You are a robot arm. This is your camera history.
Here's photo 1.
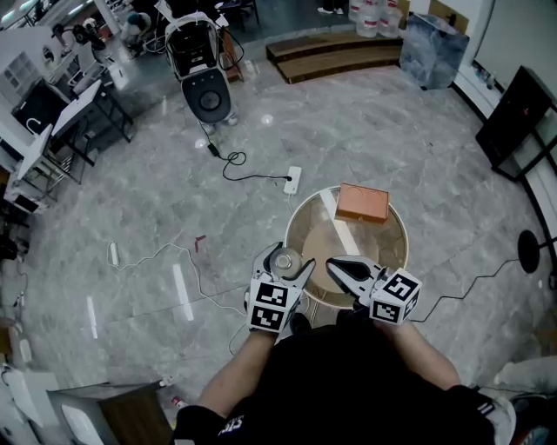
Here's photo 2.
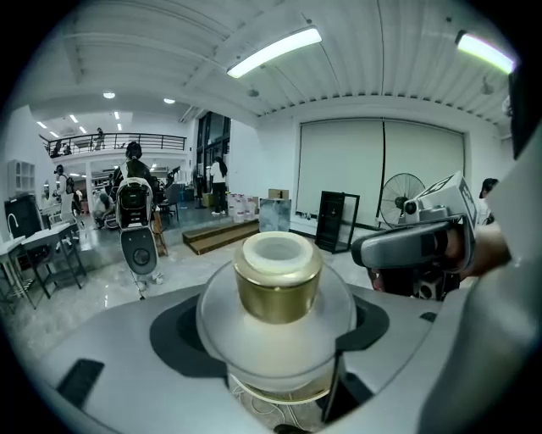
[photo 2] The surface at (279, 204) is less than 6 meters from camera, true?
Yes
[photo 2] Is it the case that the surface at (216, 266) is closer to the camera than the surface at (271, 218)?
Yes
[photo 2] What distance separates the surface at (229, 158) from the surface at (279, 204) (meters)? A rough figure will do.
3.2
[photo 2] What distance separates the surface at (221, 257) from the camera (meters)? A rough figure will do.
1.9
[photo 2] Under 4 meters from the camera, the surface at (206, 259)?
Yes
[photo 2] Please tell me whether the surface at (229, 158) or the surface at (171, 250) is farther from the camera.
surface at (229, 158)
